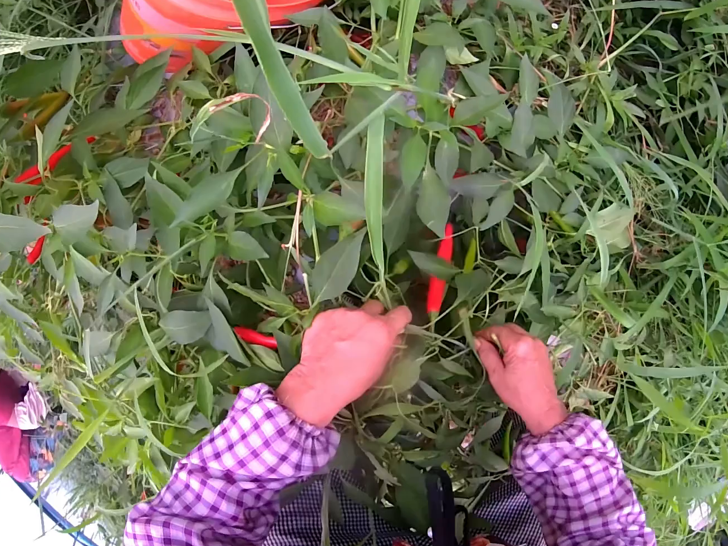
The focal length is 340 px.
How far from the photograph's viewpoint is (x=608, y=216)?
1.338ft

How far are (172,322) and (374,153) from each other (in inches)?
10.40

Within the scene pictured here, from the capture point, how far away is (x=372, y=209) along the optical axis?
17.1cm

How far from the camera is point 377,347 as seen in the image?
0.292m

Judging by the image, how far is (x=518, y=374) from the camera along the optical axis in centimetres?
30.5

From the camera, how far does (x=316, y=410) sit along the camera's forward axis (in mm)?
265

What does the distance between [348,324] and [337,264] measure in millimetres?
54

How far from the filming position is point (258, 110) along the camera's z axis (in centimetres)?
21.5

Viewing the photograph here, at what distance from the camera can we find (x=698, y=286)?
12.65 inches

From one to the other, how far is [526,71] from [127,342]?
1.694ft

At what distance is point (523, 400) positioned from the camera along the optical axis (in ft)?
0.965

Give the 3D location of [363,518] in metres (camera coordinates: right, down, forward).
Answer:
(-0.006, 0.293, 0.332)

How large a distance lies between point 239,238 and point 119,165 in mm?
156

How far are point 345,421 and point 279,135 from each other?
279 millimetres

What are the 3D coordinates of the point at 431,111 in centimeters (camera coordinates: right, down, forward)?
(5.6, -14.0, 26.7)

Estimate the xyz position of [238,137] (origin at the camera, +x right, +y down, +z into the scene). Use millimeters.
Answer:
(-102, -108, 244)

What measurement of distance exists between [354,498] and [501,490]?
0.210m

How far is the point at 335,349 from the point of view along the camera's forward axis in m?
0.291
